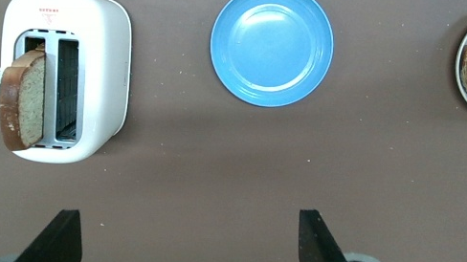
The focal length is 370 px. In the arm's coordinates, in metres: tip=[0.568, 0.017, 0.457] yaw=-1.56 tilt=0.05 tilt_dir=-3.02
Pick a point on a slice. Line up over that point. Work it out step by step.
Slice: at (21, 93)
Spot straight below the gripper: (207, 76)
Offset right in the picture: about -0.197 m
Offset up in the picture: about 0.016 m (measured parallel to the ground, though from here the point appears below the landing spot)
Picture right, in the arm's axes = (cos(yaw), sin(yaw)) = (cos(-1.56), sin(-1.56)) = (0.011, -1.000)
Picture up, in the arm's axes = (-sin(yaw), cos(yaw)) = (1.000, 0.011)
Move = offset right * picture right + offset up * picture up = -0.197 * (0.011, -1.000) + 0.016 * (1.000, 0.011) = (0.014, 0.197) m
Target = tip + move = (0.568, 0.017) + (0.014, 0.197) = (0.582, 0.214) m
Distance to move = sqrt(0.014^2 + 0.197^2) = 0.197 m
Lined up before moving (within 0.02 m)? 0.197 >= 0.02, so no
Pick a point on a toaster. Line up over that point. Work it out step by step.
Toaster: at (82, 28)
Spot straight below the gripper: (207, 76)
Offset right in the picture: about -0.148 m
Offset up in the picture: about 0.084 m
Picture right, in the arm's axes = (cos(yaw), sin(yaw)) = (cos(-1.56), sin(-1.56)) = (0.011, -1.000)
Picture up, in the arm's axes = (-sin(yaw), cos(yaw)) = (1.000, 0.011)
Move = offset right * picture right + offset up * picture up = -0.148 * (0.011, -1.000) + 0.084 * (1.000, 0.011) = (0.082, 0.149) m
Target = tip + move = (0.568, 0.017) + (0.082, 0.149) = (0.650, 0.166) m
Distance to move = sqrt(0.082^2 + 0.149^2) = 0.170 m
Lined up before moving (within 0.02 m)? 0.170 >= 0.02, so no
